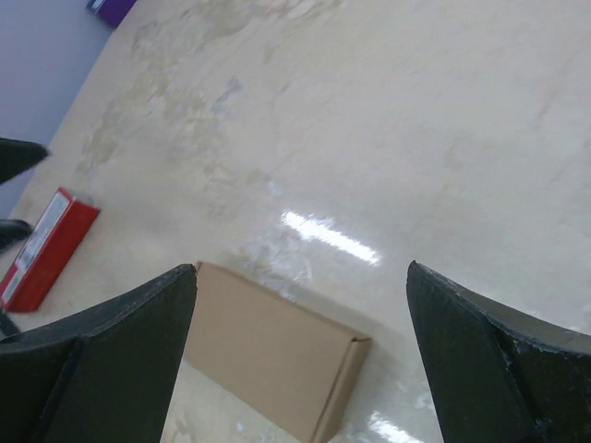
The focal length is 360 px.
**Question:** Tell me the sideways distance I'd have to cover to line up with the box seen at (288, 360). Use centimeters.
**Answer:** Left 1.1 centimeters

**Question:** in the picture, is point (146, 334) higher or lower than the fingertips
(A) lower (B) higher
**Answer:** (A) lower

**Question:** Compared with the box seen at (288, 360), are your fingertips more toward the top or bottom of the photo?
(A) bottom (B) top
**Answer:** (B) top

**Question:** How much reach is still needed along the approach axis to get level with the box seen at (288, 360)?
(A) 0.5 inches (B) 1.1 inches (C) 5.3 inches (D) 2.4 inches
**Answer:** (B) 1.1 inches

